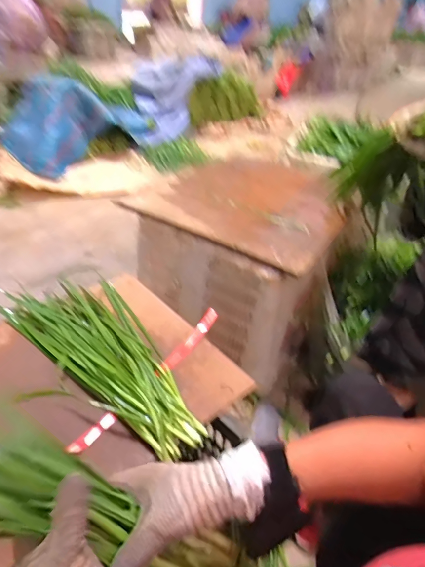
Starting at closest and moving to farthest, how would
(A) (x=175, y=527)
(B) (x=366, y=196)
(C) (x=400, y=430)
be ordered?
(A) (x=175, y=527) → (C) (x=400, y=430) → (B) (x=366, y=196)

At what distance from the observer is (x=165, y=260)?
3.005ft

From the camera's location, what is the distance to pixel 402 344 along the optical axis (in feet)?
2.447

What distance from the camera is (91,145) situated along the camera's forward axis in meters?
2.092

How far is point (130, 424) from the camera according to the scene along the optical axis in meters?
0.530

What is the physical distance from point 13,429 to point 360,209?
2.988ft

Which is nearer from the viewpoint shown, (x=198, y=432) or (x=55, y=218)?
(x=198, y=432)

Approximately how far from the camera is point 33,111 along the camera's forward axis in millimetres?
2013

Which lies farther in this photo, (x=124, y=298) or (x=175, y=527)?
(x=124, y=298)

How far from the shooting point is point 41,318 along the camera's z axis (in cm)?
66.8

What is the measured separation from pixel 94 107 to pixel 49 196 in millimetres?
596

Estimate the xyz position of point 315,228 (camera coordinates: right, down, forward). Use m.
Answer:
(0.240, -0.127, 0.900)

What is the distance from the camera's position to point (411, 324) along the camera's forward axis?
2.373 feet

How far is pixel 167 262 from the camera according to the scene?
91.7cm

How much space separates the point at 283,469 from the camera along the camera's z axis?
0.363m

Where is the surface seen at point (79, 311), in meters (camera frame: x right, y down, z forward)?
(-0.242, 0.052, 0.696)

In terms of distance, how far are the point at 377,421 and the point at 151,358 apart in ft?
1.155

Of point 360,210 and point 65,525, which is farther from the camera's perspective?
point 360,210

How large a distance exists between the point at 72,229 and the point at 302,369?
1.093m

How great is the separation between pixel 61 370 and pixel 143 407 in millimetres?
155

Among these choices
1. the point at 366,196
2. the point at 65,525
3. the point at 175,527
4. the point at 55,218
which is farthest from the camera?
the point at 55,218

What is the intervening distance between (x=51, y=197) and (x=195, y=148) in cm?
93.6

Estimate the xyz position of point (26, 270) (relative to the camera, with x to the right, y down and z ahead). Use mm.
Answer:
(-624, -42, 1285)
